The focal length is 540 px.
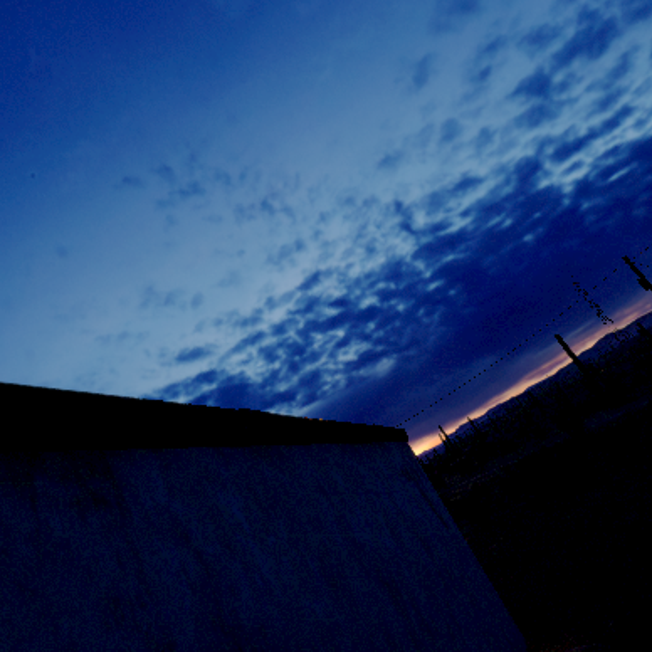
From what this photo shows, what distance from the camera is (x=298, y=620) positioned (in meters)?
3.28

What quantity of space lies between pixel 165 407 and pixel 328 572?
6.37 feet

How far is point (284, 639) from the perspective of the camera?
119 inches

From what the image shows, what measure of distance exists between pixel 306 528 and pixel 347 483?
1.74 m

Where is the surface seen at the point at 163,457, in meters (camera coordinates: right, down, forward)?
(-0.92, 0.76, 2.94)

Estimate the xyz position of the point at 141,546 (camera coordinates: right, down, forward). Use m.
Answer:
(-0.84, 1.01, 2.38)

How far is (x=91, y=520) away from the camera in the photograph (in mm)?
2189

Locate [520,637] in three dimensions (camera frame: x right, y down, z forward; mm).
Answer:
(3354, 5561, 10027)

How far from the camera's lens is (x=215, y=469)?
341 cm

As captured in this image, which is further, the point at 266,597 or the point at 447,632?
the point at 447,632

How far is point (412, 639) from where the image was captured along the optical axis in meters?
4.92

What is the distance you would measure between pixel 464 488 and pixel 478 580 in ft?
197

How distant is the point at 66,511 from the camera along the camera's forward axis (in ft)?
6.85

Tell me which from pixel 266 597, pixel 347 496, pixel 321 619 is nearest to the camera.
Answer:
pixel 266 597

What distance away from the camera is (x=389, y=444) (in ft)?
31.4

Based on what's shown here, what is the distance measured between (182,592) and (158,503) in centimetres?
43

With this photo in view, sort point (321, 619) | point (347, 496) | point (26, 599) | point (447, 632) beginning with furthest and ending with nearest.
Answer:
point (447, 632) → point (347, 496) → point (321, 619) → point (26, 599)

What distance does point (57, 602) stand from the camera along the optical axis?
183 cm

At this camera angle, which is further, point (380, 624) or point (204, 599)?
point (380, 624)

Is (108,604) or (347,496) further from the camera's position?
(347,496)

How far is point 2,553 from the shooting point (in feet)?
5.69

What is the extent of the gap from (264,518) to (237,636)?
1011 millimetres

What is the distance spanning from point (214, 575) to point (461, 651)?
4523 mm
